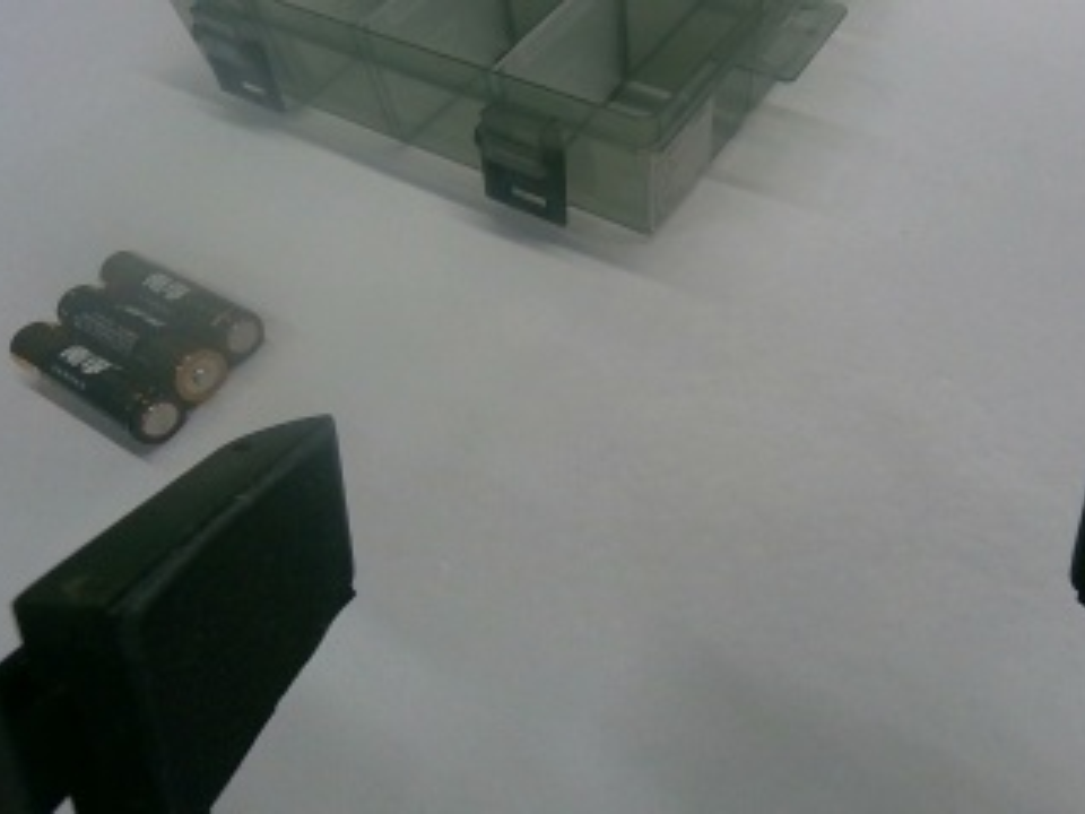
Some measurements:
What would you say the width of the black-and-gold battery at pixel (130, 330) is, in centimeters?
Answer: 1.4 cm
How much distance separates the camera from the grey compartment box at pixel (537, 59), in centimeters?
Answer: 20.7 cm
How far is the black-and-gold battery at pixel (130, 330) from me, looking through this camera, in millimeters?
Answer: 188 mm
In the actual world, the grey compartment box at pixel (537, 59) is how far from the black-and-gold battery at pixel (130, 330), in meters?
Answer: 0.131 m
